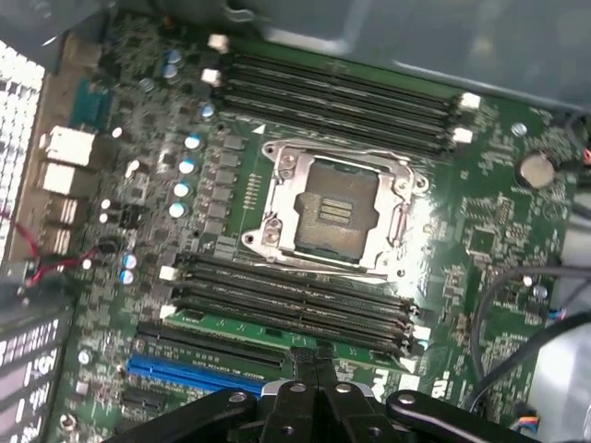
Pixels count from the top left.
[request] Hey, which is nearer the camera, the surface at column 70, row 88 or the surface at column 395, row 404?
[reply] the surface at column 395, row 404
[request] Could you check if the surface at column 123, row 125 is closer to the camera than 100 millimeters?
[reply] no
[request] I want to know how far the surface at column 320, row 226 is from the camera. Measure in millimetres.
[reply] 219 millimeters
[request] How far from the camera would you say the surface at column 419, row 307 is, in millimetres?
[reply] 216 millimeters
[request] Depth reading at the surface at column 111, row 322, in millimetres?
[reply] 222 millimeters
